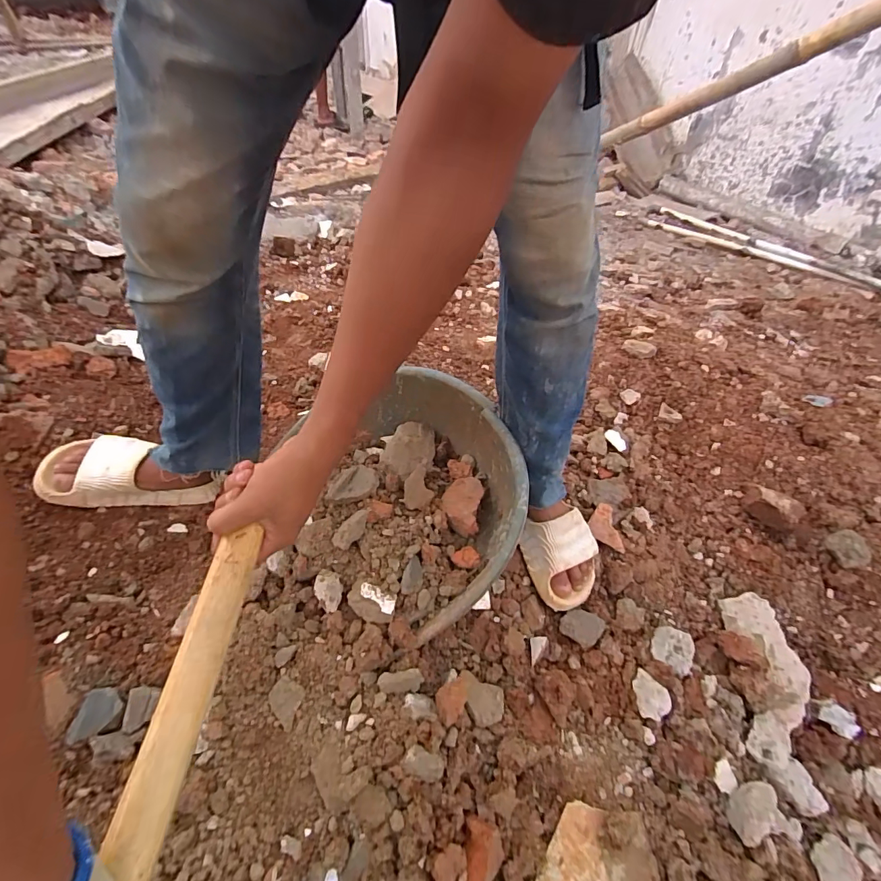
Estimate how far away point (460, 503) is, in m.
0.691
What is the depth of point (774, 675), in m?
0.659
